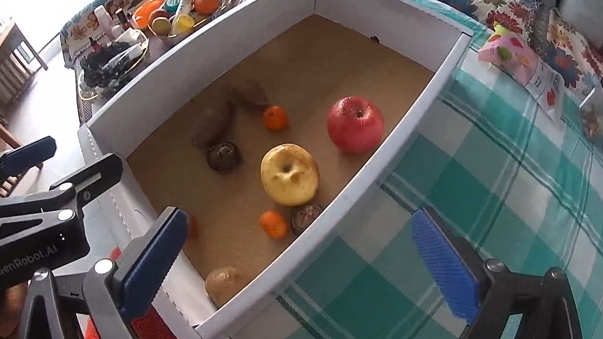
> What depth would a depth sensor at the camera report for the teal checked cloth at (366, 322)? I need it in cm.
That's 22.0 cm.
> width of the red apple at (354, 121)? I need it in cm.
6.5 cm, roughly.
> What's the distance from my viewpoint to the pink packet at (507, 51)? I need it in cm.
34.9 cm.
